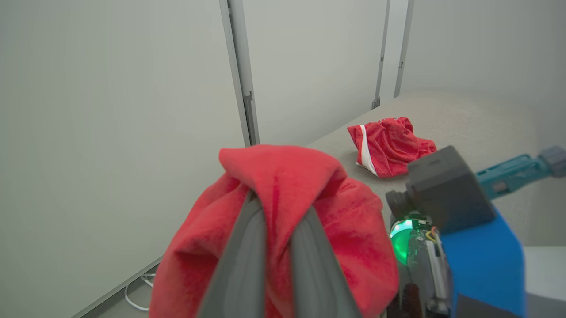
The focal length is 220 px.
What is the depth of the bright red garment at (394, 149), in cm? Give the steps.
True size ≈ 12.3 cm
Edge pixels: (387, 119), (401, 174)
Apparent size = √((401 - 387)² + (174 - 119)²) = 57 px
Distance = focal length × true size / apparent size = 220 × 12.3 / 57 = 47.5 cm
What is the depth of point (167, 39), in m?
0.54
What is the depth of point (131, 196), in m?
0.59
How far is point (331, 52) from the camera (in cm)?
102.0
